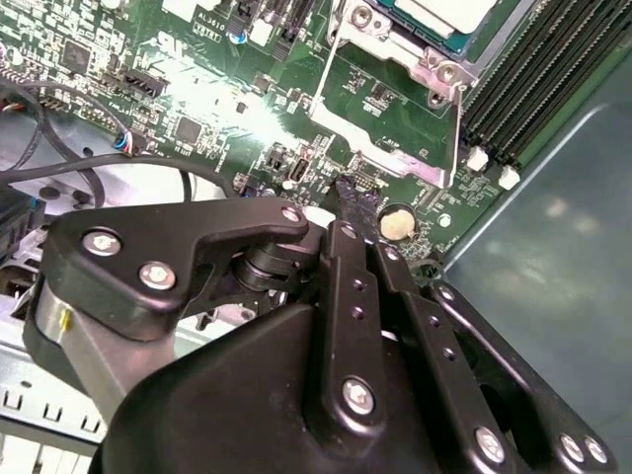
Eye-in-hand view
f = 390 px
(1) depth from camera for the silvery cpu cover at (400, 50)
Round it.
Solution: about 17 centimeters
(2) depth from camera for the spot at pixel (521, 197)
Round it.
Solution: about 20 centimeters
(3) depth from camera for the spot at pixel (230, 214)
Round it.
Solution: about 10 centimeters
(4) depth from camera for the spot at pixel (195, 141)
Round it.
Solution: about 20 centimeters
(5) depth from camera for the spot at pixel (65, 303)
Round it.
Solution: about 7 centimeters
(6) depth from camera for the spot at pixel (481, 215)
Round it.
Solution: about 22 centimeters
